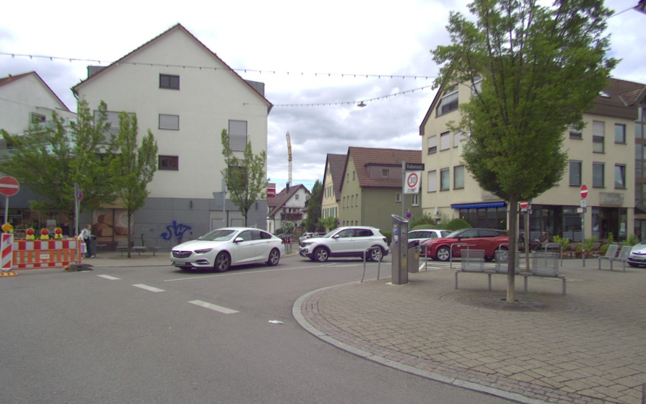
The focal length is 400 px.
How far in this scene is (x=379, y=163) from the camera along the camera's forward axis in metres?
45.8

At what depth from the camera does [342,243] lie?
17.7 meters

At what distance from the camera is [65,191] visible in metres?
22.7

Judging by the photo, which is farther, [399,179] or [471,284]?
[399,179]

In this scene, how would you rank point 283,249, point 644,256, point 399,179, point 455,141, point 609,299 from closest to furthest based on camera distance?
point 609,299 → point 283,249 → point 644,256 → point 455,141 → point 399,179

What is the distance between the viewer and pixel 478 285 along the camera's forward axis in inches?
402

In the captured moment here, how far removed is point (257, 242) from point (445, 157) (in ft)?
73.1

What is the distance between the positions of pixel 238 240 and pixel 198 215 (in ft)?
51.8

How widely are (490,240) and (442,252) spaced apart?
7.47ft

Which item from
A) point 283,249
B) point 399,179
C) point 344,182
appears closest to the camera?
point 283,249

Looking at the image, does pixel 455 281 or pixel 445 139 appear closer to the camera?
pixel 455 281

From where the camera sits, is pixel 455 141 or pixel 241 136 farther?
pixel 455 141

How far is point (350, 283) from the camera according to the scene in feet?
36.0

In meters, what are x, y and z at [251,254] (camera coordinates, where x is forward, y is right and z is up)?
(13.88, -2.50, -1.77)

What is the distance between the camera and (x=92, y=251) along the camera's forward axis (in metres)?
18.6

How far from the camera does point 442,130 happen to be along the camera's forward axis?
108 feet

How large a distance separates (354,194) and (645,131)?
83.0ft

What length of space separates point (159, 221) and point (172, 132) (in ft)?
20.1

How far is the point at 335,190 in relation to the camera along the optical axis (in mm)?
51955

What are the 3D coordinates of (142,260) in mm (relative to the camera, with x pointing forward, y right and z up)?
(18342, -8408, -2674)

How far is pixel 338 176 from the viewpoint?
5370 centimetres

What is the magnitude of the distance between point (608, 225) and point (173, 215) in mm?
31989

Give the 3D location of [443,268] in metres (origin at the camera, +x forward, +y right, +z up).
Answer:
(15.95, 4.76, -2.55)
